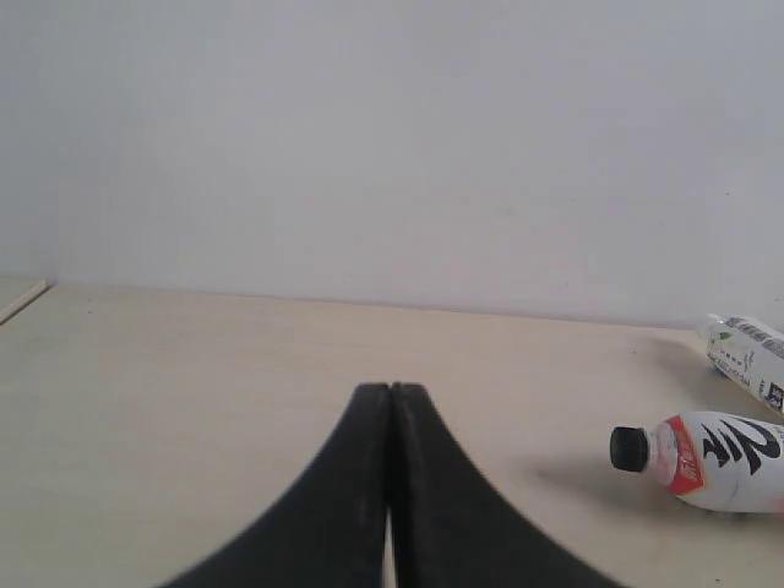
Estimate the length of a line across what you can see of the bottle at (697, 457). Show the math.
True span ≈ 6.1 cm
Opposite edges: (697, 412), (697, 505)
Span in the image = 505 - 412 = 93 px
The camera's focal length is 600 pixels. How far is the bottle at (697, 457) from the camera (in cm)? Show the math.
Distance = focal length · true span / span in the image = 600 · 6.1 / 93 = 39.4 cm
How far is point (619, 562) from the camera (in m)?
0.39
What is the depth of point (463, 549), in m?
0.07
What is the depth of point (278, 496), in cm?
42.1
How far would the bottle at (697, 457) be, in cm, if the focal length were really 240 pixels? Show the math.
Distance = focal length · true span / span in the image = 240 · 6.1 / 93 = 15.7 cm
